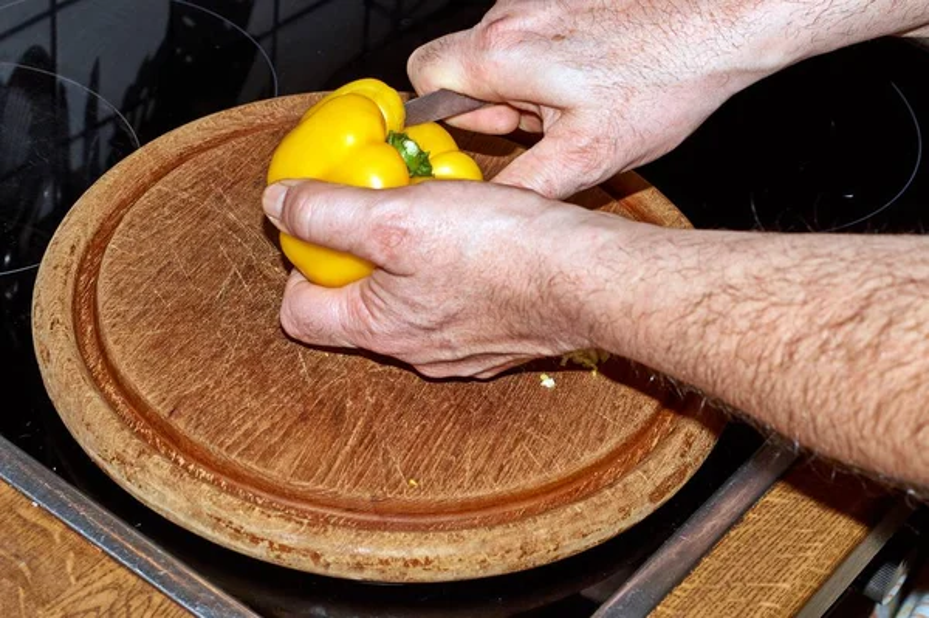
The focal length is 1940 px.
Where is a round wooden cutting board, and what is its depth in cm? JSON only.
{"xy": [311, 411], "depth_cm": 78.4}
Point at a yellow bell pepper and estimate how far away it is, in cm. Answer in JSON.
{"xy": [361, 161], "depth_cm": 79.4}
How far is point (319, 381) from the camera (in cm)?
79.6
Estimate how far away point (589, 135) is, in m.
0.799
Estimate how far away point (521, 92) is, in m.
0.809
